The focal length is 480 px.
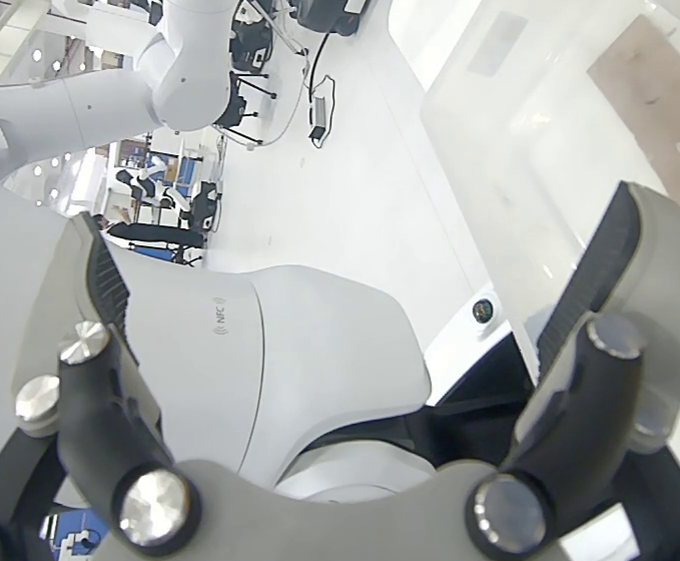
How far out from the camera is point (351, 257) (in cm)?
200.1

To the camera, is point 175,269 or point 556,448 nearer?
point 556,448

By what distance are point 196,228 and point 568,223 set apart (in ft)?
11.17

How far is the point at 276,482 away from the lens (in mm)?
453

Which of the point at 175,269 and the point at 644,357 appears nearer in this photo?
the point at 644,357

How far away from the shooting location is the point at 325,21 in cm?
186.9

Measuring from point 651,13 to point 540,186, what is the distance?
0.16 m

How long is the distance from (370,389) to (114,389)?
42.3 cm

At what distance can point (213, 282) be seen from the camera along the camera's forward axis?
1.600 ft

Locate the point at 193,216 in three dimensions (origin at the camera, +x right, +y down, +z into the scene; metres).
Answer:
(-1.026, -0.466, 3.464)

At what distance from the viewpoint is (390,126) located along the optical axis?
5.917ft

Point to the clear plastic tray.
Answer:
(470, 77)

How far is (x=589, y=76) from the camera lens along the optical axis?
14.80 inches

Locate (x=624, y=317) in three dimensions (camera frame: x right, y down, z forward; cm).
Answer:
(4.5, 0.5, 7.9)

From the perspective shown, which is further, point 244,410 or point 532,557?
point 244,410

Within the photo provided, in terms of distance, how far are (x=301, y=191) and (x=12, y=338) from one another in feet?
7.28

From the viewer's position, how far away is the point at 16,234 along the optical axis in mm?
355

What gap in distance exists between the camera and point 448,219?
147.5cm
